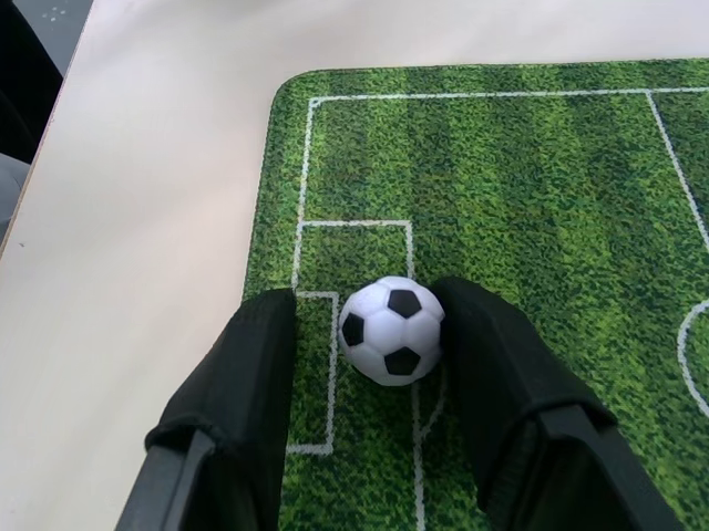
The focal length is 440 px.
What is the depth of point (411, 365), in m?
0.083
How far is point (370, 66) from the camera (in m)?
0.152
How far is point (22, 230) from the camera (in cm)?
12.8
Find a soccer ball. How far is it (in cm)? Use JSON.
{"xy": [392, 331], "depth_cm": 8.2}
